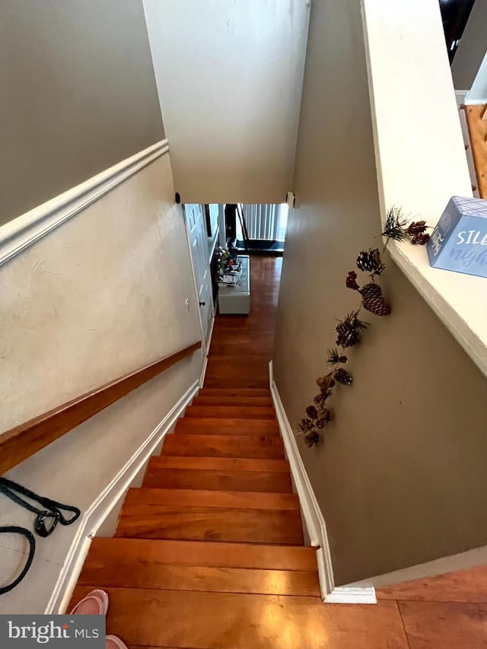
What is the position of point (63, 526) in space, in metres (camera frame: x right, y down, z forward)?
(-0.59, 0.66, 1.03)

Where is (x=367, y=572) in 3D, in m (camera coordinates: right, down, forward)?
(0.33, 0.66, 0.84)

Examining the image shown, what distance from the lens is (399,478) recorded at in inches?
26.1

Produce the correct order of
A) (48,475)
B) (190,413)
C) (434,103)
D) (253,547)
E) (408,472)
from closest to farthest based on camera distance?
1. (408,472)
2. (434,103)
3. (48,475)
4. (253,547)
5. (190,413)

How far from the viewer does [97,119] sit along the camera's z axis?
1096 mm

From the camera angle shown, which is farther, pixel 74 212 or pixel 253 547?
pixel 253 547

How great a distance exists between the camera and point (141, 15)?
1.57 m

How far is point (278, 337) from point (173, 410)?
118 centimetres

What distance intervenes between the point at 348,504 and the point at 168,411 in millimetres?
1564

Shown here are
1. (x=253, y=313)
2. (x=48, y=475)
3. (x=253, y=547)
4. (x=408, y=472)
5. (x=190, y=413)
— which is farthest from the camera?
(x=253, y=313)

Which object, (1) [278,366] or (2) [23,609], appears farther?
(1) [278,366]

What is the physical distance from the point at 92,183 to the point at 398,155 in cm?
92

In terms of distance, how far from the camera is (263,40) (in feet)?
5.72

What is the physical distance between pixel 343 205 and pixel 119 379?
1.03m

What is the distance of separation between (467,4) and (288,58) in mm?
1292

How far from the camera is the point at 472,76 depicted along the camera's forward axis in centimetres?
185

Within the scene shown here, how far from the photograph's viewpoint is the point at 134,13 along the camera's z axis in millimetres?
1459

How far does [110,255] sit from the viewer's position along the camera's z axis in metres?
1.24

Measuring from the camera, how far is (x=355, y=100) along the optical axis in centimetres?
93

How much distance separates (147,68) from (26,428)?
1853 mm

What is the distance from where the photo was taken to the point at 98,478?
124cm

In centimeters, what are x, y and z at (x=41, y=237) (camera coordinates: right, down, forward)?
(-52, -23, 81)

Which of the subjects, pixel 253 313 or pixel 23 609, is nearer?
pixel 23 609
